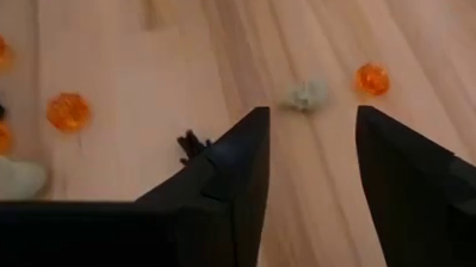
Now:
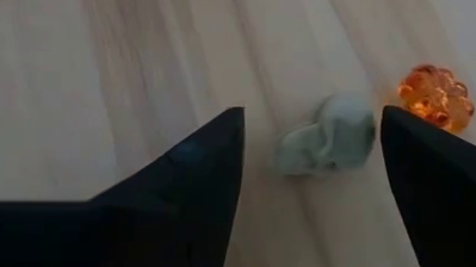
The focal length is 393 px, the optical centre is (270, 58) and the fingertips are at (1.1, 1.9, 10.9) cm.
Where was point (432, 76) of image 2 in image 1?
[370, 66]
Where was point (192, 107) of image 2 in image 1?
[260, 80]
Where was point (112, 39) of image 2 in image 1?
[224, 49]
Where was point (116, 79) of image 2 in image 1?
[226, 67]
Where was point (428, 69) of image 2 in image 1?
[370, 65]
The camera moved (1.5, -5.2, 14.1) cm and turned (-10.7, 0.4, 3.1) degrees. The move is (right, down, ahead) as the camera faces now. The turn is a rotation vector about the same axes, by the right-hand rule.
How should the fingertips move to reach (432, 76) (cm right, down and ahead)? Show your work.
In image 1: (370, 66)
Lens distortion: small
Corrected for the turn = (370, 66) rotated by (10.7, -0.4, -3.1) degrees = (367, -13)
Parallax in y = -13 - 76 = -89 px
Pixels from centre = -13 - 58 = -71 px
Depth = (focal length · move down - pixels from centre · move ahead) / parallax = (393 · (-5.2) - (-71) · 14.1) / (-89) = (-2043.6 - (-1001.1)) / (-89) = -1042.5 / (-89) = 11.7 cm
Right of the camera = (x - centre x) · depth / focal length = (432 - 270) · 11.7 / 393 = 4.8 cm
Down from the camera = (y - centre y) · depth / focal length = (76 - 58) · 11.7 / 393 = 0.5 cm
Offset = (right, down, depth) - fingertips = (4.8, 0.5, 11.7) - (1.1, 1.9, 10.9) = (3.7, -1.4, 0.8) cm
Is that point where the fingertips would close? maybe
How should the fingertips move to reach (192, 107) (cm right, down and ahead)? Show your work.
In image 1: (260, 80)
Lens distortion: small
Corrected for the turn = (260, 80) rotated by (10.7, -0.4, -3.1) degrees = (256, 7)
Parallax in y = 7 - 107 = -100 px
Pixels from centre = 7 - 58 = -51 px
Depth = (focal length · move down - pixels from centre · move ahead) / parallax = (393 · (-5.2) - (-51) · 14.1) / (-100) = (-2043.6 - (-719.1)) / (-100) = -1324.5 / (-100) = 13.2 cm
Right of the camera = (x - centre x) · depth / focal length = (192 - 270) · 13.2 / 393 = -2.6 cm
Down from the camera = (y - centre y) · depth / focal length = (107 - 58) · 13.2 / 393 = 1.6 cm
Offset = (right, down, depth) - fingertips = (-2.6, 1.6, 13.2) - (1.1, 1.9, 10.9) = (-3.7, -0.3, 2.3) cm
Is that point where the fingertips would close? no
